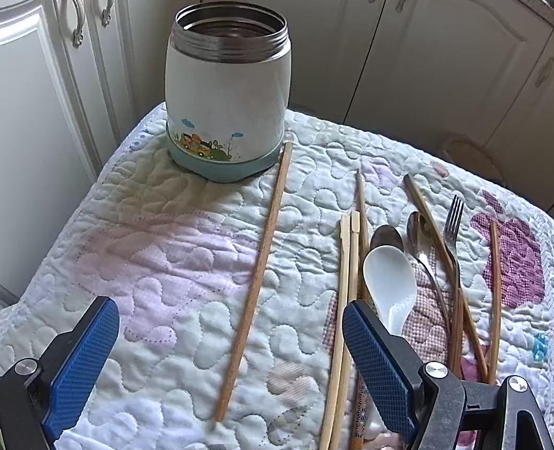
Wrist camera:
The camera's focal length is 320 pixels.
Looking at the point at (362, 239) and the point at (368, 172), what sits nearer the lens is the point at (362, 239).
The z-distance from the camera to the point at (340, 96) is 34 inches.
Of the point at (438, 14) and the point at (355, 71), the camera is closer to the point at (438, 14).
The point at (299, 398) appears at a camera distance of 7 inches.
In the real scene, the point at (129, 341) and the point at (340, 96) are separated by 34 inches, point to point.
